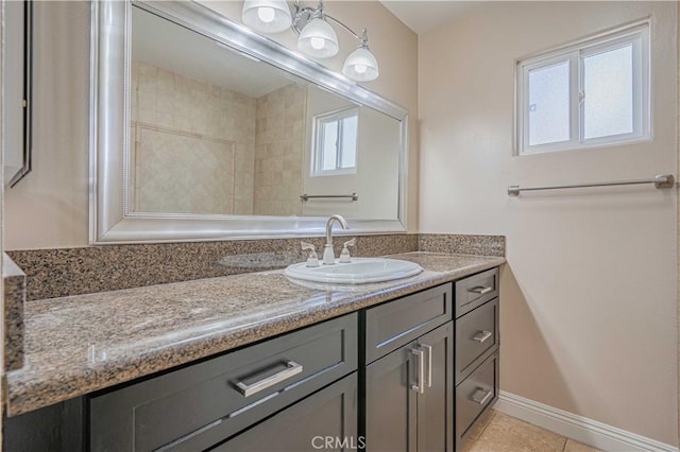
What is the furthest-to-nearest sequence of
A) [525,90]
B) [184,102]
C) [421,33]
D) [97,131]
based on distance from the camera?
[421,33] > [525,90] > [184,102] > [97,131]

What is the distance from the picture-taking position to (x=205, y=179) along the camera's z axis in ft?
3.91

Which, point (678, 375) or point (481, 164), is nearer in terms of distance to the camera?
point (678, 375)

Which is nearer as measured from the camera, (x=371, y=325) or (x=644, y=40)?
(x=371, y=325)

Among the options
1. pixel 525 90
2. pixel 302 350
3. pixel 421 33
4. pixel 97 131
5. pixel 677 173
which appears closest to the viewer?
pixel 302 350

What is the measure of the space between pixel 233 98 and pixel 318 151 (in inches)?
18.6

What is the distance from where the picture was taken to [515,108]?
1.92m

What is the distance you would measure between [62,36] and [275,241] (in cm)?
90

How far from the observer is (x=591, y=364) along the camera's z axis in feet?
5.40

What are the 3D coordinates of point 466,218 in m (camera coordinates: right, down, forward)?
(0.80, -0.05, 2.07)

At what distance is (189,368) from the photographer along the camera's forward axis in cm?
59

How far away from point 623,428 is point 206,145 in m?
2.24

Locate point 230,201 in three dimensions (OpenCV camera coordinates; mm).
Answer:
(-421, -96, 1260)

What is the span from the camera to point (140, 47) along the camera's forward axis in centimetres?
101

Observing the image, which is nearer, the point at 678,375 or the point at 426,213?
the point at 678,375

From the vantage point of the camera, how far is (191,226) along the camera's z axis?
1.13 metres

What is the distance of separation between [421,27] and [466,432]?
2.40 m

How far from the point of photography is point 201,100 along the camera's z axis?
119cm

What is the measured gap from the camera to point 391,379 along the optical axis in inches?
41.4

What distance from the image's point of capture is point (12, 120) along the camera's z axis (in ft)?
2.32

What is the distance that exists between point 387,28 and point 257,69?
1107 mm

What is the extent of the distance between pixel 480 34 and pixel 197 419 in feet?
7.86

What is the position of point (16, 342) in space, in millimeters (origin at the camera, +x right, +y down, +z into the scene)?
(-412, 148, 419)
